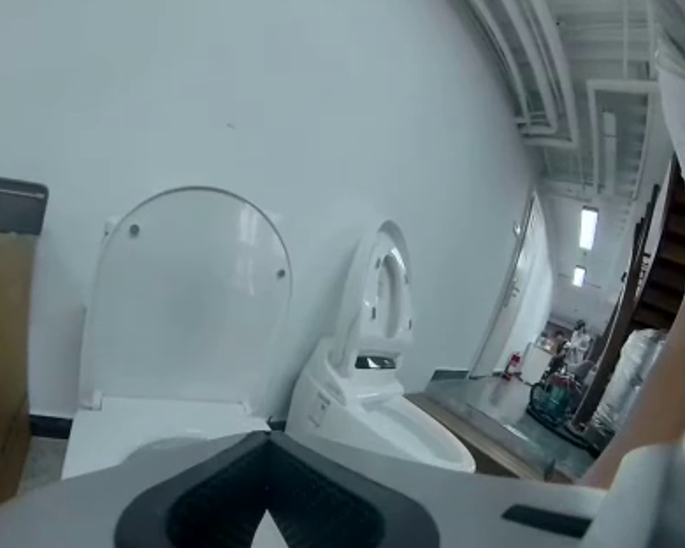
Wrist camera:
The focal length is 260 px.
How far does the spot at [378, 123] lie from the point of view of this shot? Reply in plain English. Answer: Looks like 1.005 meters.
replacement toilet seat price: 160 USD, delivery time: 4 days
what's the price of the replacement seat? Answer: 160 USD
What depth does the camera see the upright lid located at [190, 297] at? Reply in plain English. Answer: About 0.386 meters from the camera.
Looking at this photo, what's the depth of the seat located at [123, 427]? Reply in plain English. Answer: I'd estimate 0.267 meters.
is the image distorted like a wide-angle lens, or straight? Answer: distorted, wide-angle look
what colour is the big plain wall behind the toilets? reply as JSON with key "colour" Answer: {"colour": "white"}
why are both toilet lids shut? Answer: They aren't shut, both toilet lids are raised.
